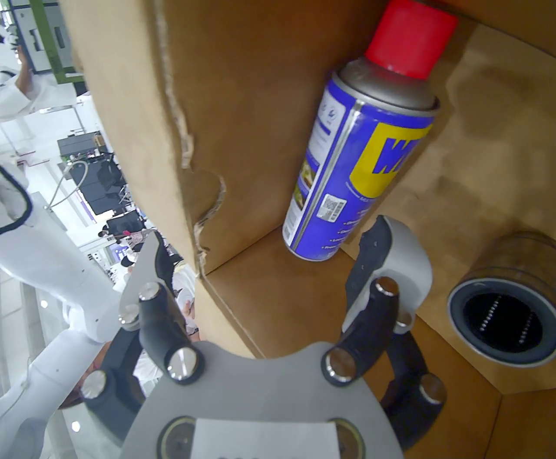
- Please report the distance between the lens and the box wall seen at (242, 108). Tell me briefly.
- About 10.4cm from the camera.
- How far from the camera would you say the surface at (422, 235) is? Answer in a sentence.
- I'd say 17.1cm.
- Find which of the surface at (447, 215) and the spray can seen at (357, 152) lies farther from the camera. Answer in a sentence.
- The surface at (447, 215) sits farther back.
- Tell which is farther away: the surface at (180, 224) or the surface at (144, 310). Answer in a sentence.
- I think the surface at (180, 224).
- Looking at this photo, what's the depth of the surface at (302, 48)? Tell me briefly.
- Roughly 10.1cm from the viewpoint.
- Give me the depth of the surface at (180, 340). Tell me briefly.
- Around 6.7cm.
